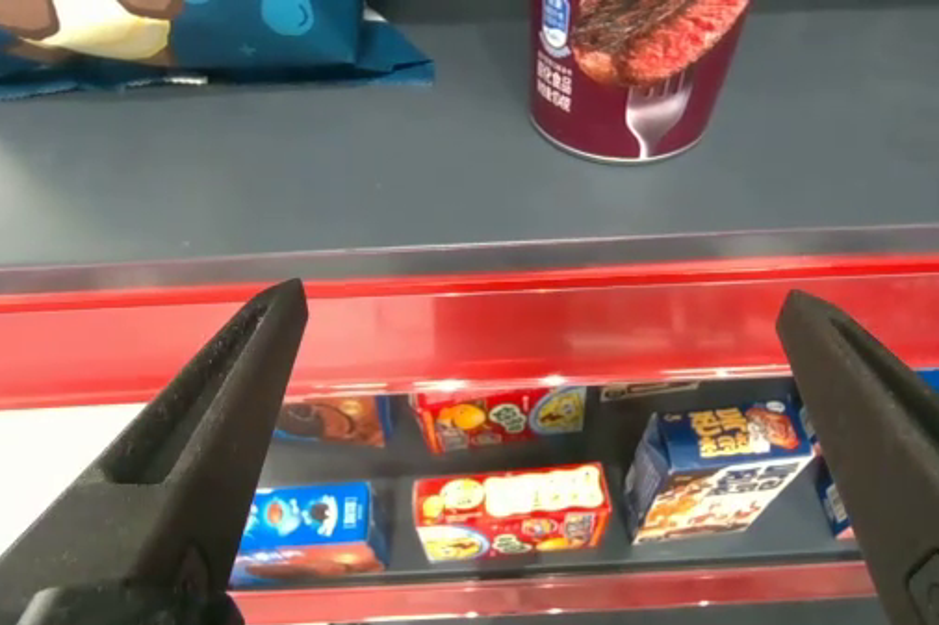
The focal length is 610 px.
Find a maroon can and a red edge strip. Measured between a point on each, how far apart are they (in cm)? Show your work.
Maroon can: at (631, 54), depth: about 18.0 cm
Red edge strip: at (561, 594), depth: about 49.7 cm
Gap across the image: about 29.5 cm
Depth gap = 49.7 - 18.0 = 31.7 cm
Total distance = sqrt(gap across the image^2 + depth gap^2) = sqrt(29.5^2 + 31.7^2) = 43.3 cm
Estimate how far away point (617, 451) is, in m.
0.546
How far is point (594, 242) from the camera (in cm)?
19.1
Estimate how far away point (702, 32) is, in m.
0.175
